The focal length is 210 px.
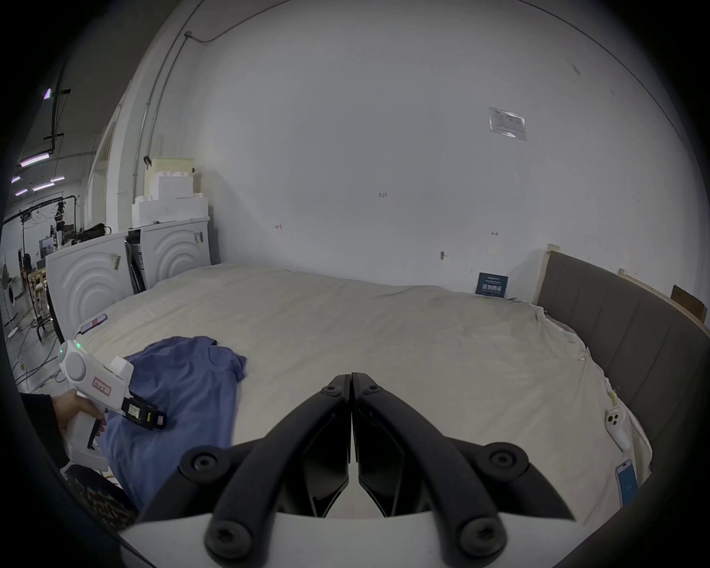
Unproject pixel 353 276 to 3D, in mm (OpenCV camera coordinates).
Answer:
(-9, -45, 1194)

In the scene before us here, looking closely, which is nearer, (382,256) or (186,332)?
(186,332)

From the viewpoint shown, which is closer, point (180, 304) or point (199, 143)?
point (180, 304)

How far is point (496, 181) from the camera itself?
2.711 ft

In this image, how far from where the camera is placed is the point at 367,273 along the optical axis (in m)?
1.167

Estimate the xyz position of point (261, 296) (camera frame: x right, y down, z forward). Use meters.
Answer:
(-0.390, 0.048, 0.818)

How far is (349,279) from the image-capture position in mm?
1105

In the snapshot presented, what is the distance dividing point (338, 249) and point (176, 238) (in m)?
1.077

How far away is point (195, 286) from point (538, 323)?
1558 mm

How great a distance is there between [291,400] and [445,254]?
0.966m

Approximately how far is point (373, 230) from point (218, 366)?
3.069ft

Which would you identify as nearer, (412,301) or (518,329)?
(518,329)

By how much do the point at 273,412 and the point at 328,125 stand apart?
131.0 centimetres

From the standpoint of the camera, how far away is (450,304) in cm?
83.4

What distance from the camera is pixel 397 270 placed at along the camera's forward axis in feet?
3.659

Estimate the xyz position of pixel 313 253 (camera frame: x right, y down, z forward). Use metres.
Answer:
(-0.248, -0.187, 1.222)

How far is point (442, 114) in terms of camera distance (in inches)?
31.12

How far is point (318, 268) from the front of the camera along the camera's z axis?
1241 mm

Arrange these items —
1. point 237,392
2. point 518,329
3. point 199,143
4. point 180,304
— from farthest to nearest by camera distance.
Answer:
1. point 199,143
2. point 180,304
3. point 518,329
4. point 237,392

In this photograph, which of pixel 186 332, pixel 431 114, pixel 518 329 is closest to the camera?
pixel 186 332

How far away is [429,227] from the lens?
1004 millimetres

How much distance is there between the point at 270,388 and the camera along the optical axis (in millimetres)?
380

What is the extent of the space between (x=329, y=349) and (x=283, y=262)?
0.926 meters
